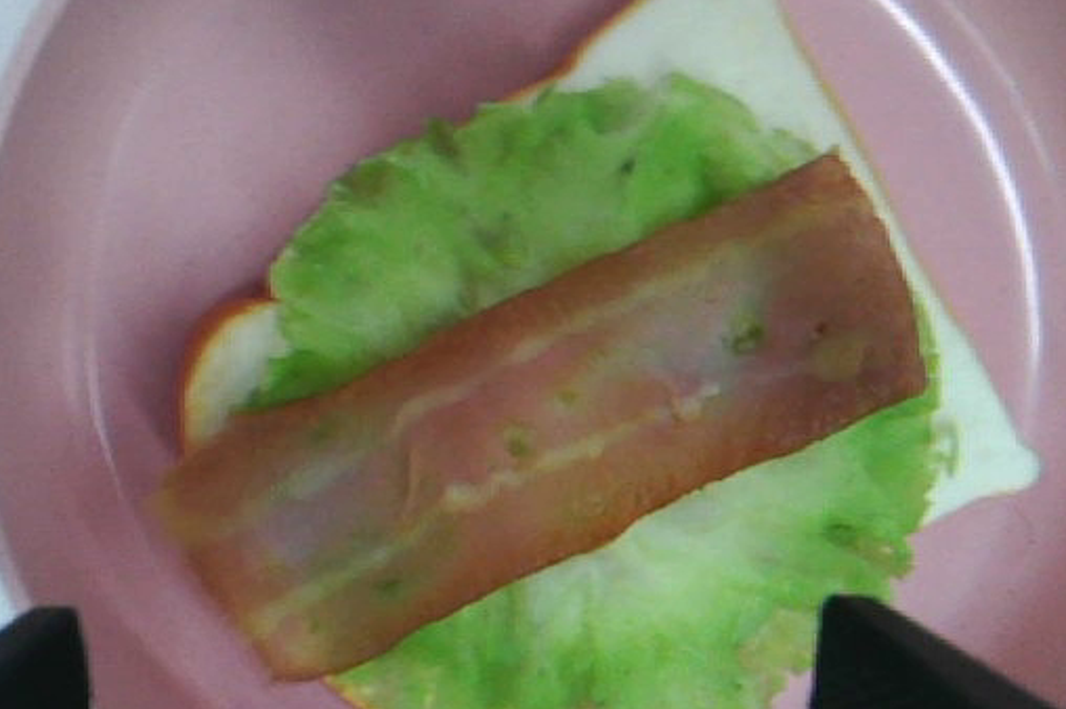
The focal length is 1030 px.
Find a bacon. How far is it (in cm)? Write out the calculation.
Location: (343, 517)
Opposite edges: (203, 585), (891, 252)
Size in pixels = sqrt((891 - 203)**2 + (585 - 252)**2) = 764 px
True size ~ 12.1 cm
Depth = focal length * true size / size in pixels = 1030 * 12.1 / 764 = 16.3 cm
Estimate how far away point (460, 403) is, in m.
0.162
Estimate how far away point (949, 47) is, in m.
0.184
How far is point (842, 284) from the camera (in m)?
0.160
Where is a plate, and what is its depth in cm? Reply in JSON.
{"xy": [194, 87], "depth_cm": 18.0}
